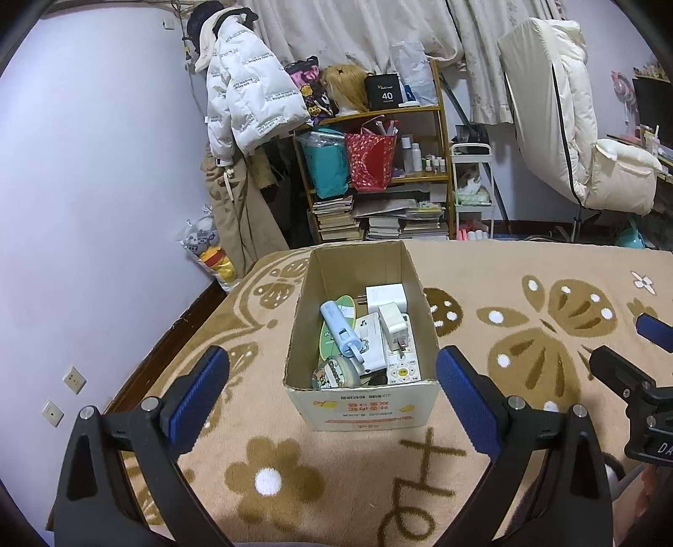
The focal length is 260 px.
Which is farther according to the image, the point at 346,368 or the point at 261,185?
the point at 261,185

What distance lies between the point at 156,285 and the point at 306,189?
0.86 m

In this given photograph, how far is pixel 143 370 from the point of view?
894mm

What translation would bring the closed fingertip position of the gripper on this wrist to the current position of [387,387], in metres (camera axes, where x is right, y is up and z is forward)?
(0.045, -0.057, 0.065)

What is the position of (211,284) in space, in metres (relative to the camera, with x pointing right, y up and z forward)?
(-0.682, -0.054, 1.359)

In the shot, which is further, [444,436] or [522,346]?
[522,346]

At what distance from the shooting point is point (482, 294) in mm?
396

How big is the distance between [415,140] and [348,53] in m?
0.57

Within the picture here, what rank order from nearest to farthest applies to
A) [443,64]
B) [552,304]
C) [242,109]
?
[552,304] < [242,109] < [443,64]

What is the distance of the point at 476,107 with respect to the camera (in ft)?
3.00

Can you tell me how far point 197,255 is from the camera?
1135mm

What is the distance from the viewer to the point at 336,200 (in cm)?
118.2

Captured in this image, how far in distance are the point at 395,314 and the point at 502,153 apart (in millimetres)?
1330

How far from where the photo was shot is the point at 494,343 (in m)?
0.31

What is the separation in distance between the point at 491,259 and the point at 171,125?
4.873 feet

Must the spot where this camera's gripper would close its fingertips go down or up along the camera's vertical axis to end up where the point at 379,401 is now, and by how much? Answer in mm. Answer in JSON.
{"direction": "down", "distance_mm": 78}

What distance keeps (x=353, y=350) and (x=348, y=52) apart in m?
1.33

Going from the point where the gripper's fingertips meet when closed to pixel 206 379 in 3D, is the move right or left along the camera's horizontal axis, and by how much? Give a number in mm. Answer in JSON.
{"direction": "left", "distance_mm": 45}

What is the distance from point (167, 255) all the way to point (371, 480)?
4.096 feet

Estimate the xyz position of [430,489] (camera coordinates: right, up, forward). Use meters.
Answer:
(0.099, -0.218, 0.183)

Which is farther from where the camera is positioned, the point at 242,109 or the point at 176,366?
the point at 242,109

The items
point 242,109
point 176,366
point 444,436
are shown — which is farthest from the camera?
point 242,109

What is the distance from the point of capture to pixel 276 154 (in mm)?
1209

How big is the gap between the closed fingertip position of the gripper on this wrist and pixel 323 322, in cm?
27.9

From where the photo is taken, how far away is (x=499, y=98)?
78.7 cm

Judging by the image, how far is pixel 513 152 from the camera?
41.03 inches

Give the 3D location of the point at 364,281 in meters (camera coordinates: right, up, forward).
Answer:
(0.053, -0.010, 0.430)
